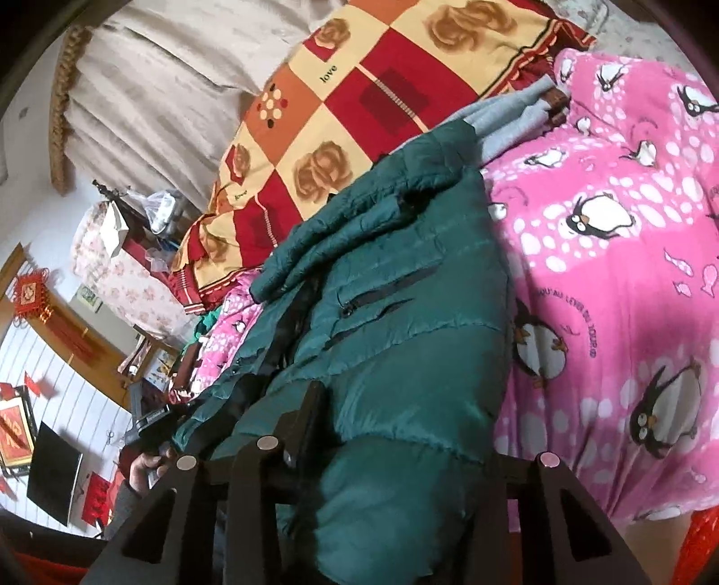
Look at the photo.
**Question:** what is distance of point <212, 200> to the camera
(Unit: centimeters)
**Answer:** Looks like 98.1 centimeters.

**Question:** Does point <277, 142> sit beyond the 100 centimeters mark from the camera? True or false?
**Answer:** False.

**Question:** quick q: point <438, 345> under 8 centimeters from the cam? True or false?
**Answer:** False.

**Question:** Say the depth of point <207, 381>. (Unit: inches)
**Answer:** That's 26.5 inches.

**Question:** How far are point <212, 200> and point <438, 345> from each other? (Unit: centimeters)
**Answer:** Around 121.3 centimeters, point to point.

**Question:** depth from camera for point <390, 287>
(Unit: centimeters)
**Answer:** The camera is 21.5 centimeters from point <390, 287>.

